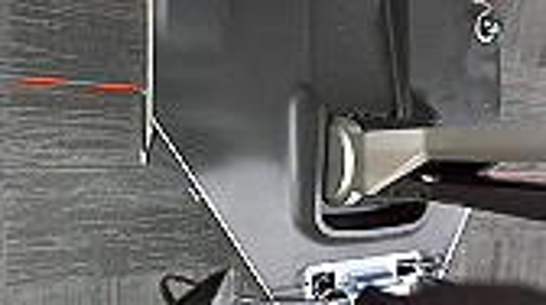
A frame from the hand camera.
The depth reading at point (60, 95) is 581mm.
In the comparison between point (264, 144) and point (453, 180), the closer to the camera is point (453, 180).
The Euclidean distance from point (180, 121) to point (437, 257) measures 497mm.
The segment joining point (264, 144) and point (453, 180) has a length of 234mm.
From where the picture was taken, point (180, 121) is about 378mm away.
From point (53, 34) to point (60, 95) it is 118mm.
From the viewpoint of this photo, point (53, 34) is 563mm away.
